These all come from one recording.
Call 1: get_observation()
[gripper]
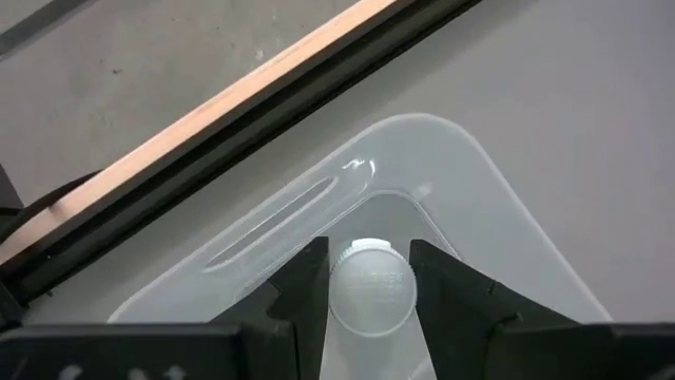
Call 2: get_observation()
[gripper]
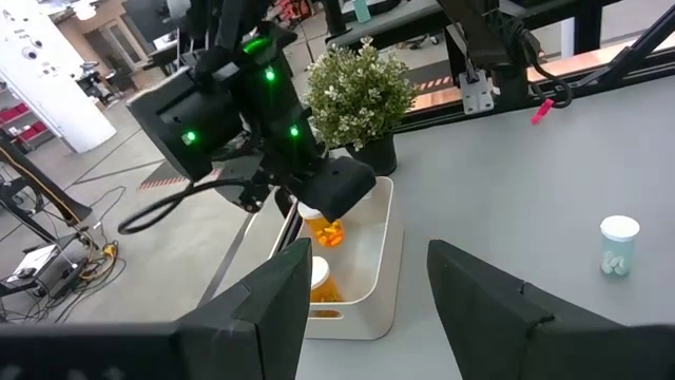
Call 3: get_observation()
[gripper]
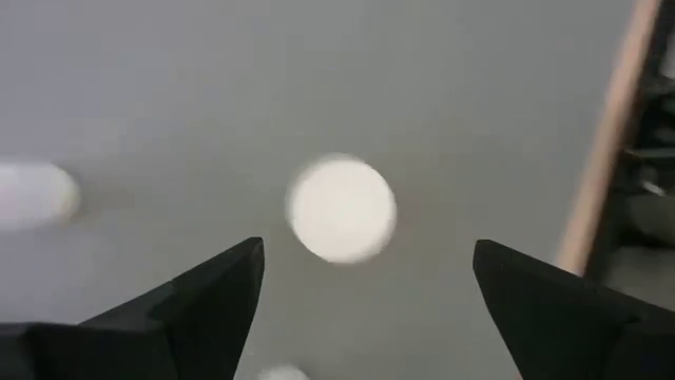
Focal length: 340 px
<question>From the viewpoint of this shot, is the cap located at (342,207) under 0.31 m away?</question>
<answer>yes</answer>
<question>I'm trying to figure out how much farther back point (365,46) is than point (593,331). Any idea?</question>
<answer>roughly 0.149 m</answer>
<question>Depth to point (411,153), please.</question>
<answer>roughly 0.219 m</answer>
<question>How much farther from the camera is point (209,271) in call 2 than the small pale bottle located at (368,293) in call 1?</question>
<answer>1.869 m</answer>
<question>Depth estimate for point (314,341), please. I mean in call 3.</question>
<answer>roughly 0.216 m</answer>
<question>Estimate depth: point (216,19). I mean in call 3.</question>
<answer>roughly 0.201 m</answer>
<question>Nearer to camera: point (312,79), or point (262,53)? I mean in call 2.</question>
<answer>point (262,53)</answer>
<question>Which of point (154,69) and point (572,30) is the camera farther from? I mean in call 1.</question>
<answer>point (154,69)</answer>
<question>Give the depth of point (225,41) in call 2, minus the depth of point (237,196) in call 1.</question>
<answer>0.052 m</answer>
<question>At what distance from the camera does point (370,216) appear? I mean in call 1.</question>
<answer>roughly 0.184 m</answer>
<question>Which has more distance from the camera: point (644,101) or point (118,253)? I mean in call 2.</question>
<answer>point (118,253)</answer>
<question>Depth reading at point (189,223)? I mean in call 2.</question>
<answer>roughly 2.486 m</answer>
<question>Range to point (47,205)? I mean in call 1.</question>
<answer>roughly 0.189 m</answer>
